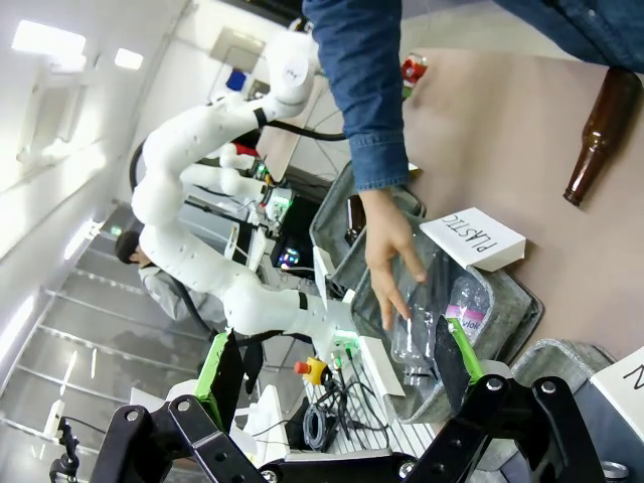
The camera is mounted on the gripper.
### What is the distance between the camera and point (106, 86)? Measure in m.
3.05

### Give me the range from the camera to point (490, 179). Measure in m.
0.55

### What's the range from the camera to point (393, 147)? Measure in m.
0.48

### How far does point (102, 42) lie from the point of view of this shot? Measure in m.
2.54

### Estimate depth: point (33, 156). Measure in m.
2.14

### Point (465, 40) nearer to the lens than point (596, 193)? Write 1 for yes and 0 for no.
0

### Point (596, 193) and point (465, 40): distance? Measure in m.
2.25

